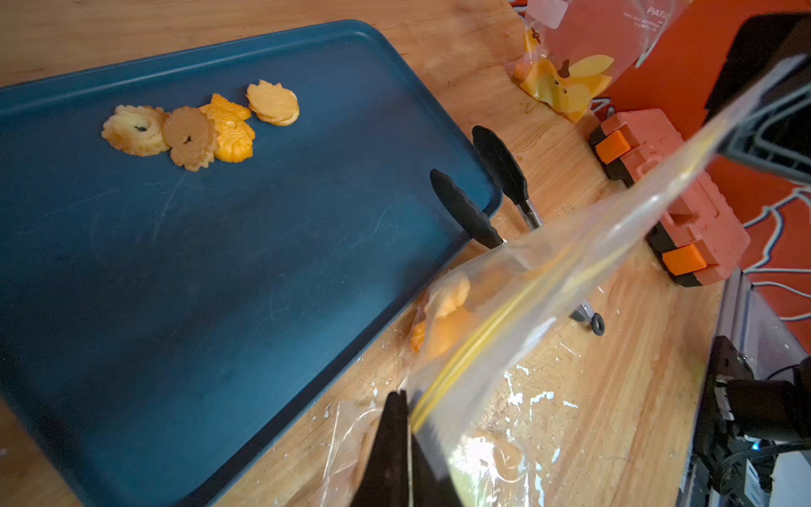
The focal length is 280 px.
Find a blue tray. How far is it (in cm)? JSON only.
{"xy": [195, 294], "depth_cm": 18.7}
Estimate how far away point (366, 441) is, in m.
0.201
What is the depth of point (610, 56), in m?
0.369
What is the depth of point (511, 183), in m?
0.317
